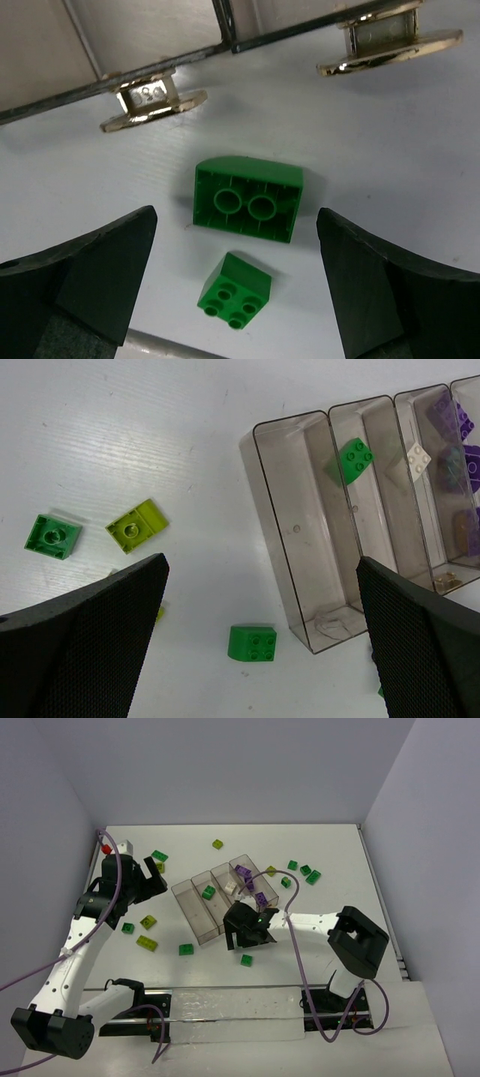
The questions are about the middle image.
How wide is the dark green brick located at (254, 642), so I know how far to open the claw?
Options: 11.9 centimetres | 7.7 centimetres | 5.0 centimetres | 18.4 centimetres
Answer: 5.0 centimetres
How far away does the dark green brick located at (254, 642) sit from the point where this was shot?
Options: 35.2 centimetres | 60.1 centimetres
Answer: 35.2 centimetres
